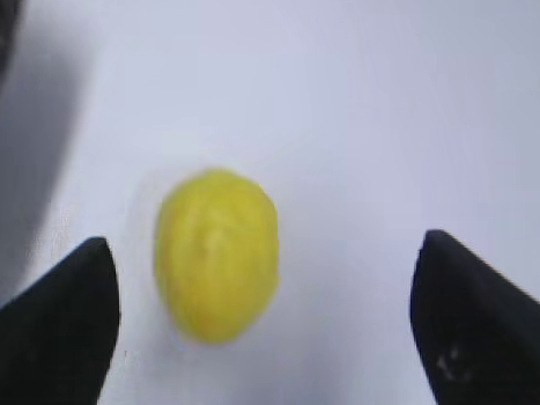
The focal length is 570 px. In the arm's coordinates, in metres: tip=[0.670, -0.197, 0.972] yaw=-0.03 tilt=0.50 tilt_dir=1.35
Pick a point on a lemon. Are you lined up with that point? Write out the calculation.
Lemon: at (216, 251)
Going straight down, the gripper lands at: (234, 240)
Gap right in the picture ≈ -0.008 m
Gap up in the picture ≈ -0.004 m
Picture right, in the arm's axes = (cos(yaw), sin(yaw)) = (cos(-0.03), sin(-0.03)) = (1.000, -0.030)
Picture up, in the arm's axes = (-sin(yaw), cos(yaw)) = (0.030, 1.000)
Move = gap right × picture right + gap up × picture up = -0.008 × (1.000, -0.030) + (-0.004) × (0.030, 1.000) = (-0.008, -0.004) m
Goal = tip + move = (0.670, -0.197) + (-0.008, -0.004) = (0.662, -0.201) m
Distance to move = √((-0.008)² + (-0.004)²) = 0.009 m
Lined up (within 0.02 m)? 0.009 < 0.02, so yes
